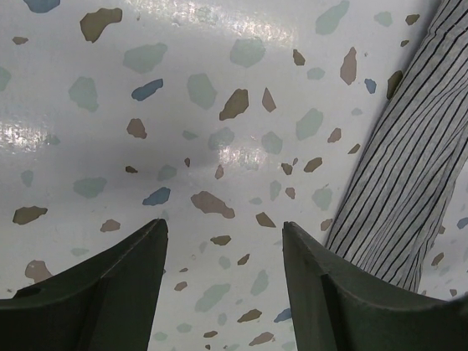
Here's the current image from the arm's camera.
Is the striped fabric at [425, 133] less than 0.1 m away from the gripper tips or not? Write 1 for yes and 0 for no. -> 0
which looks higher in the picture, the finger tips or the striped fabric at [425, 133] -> the striped fabric at [425, 133]
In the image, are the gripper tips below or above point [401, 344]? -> above
